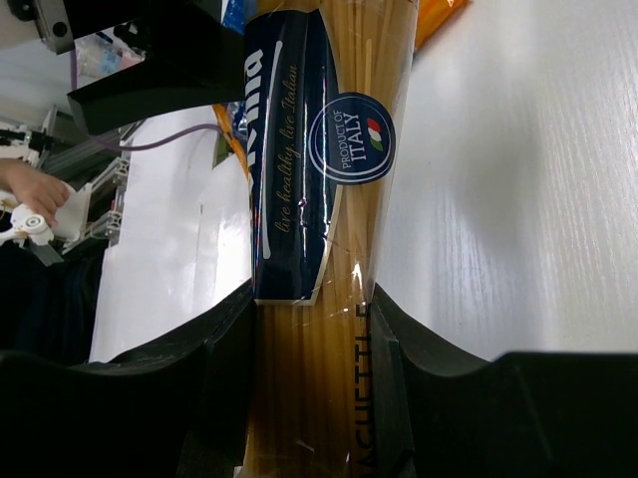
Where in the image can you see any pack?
column 319, row 199

